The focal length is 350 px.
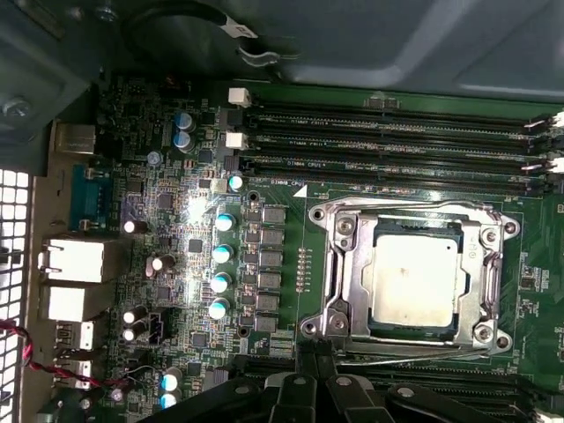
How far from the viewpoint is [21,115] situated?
0.108 m

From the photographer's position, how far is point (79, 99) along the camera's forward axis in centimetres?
16.0

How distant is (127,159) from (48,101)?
0.192 feet

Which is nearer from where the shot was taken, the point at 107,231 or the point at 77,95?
the point at 77,95

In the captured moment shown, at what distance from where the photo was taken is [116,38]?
13.2 centimetres

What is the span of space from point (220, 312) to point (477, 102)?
159mm

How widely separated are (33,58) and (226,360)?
0.143 m

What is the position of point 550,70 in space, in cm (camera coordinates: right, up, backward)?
(11.2, 6.1, -14.3)

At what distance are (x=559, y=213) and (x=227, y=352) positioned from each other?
6.95 inches

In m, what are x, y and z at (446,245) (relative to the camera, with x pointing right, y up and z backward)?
(0.077, -0.013, -0.162)

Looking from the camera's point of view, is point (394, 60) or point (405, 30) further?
point (394, 60)

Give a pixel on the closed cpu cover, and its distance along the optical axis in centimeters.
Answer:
(345,274), 16.5 centimeters

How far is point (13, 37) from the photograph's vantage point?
91 mm

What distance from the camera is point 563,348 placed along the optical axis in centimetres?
16.9

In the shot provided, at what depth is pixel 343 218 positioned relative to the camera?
0.165m

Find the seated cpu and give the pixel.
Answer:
(414, 282)

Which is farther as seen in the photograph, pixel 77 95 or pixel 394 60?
pixel 394 60

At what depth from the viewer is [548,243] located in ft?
0.556

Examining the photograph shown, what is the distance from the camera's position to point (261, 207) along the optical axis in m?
0.171
